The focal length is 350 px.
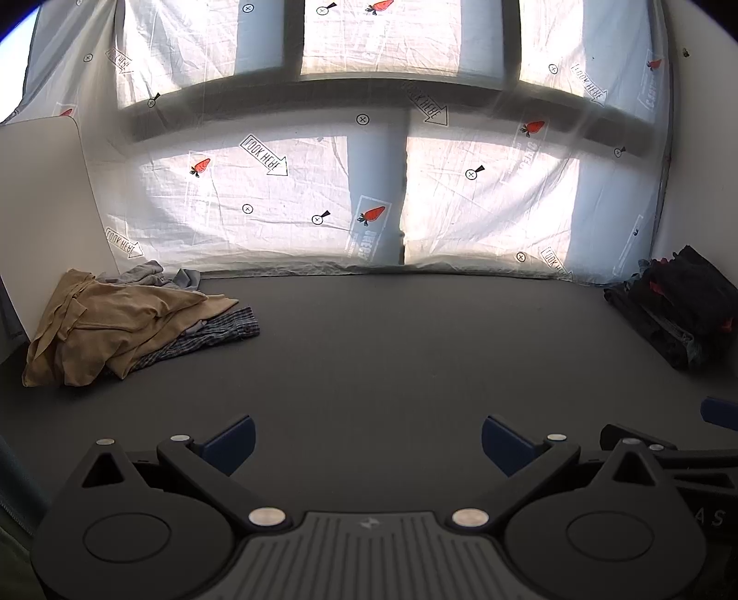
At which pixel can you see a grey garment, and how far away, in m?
(139, 272), 0.756 m

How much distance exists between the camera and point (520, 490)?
0.068 meters

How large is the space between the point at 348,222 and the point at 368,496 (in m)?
0.679

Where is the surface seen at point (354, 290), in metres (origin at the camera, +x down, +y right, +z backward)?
(-0.113, -0.035, -0.829)

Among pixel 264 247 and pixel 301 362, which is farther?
pixel 264 247

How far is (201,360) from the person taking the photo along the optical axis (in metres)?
0.595

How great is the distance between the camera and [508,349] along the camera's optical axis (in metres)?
0.626

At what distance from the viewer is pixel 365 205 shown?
0.825 metres

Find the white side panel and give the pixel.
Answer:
(41, 198)

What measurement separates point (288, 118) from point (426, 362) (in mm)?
645

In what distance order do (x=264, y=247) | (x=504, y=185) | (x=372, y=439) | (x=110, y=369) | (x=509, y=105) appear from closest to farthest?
(x=372, y=439) → (x=110, y=369) → (x=509, y=105) → (x=504, y=185) → (x=264, y=247)

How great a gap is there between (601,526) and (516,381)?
54.4 centimetres

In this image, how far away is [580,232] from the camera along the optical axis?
85.5 cm

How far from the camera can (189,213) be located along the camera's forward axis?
822 mm

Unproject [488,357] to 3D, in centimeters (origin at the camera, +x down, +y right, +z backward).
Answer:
(3.7, 22.1, -60.8)

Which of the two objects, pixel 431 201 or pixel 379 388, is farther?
pixel 431 201

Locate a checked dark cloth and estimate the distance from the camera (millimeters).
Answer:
[221,332], 654 millimeters

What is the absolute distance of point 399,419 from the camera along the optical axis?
0.485 m

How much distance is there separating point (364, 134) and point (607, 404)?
770mm

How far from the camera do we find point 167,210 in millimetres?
805
